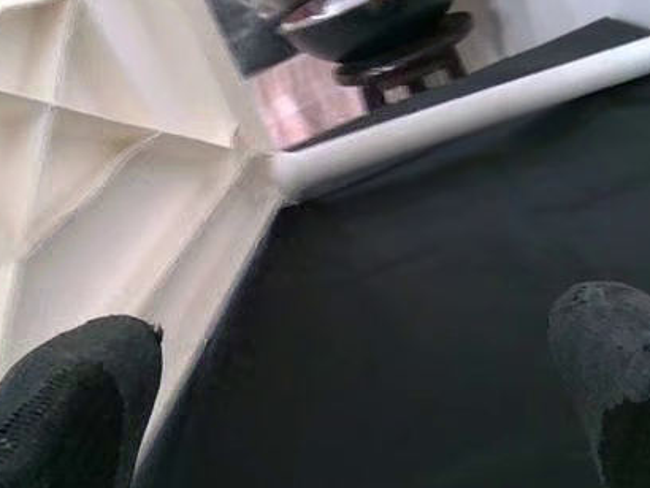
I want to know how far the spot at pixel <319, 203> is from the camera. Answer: 67.3 cm.
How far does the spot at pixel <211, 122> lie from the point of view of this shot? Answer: 58.6 cm.
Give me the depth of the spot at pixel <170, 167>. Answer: 52.3 cm.
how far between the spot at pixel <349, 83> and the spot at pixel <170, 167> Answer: 84.1 cm.
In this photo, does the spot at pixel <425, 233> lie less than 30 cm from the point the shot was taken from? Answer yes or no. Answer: No.
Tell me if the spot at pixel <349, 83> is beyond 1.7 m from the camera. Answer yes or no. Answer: No.
